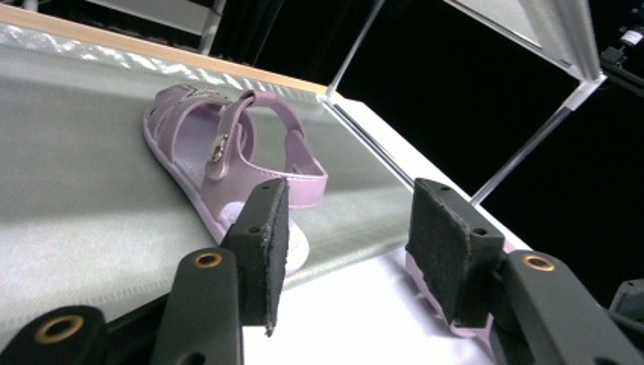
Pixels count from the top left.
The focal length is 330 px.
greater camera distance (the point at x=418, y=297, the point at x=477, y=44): the point at x=477, y=44
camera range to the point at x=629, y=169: 935 millimeters
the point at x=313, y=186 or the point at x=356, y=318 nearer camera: the point at x=313, y=186
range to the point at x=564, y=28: 190 millimeters
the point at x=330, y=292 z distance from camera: 209 millimeters
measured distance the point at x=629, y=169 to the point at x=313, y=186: 1170 millimeters
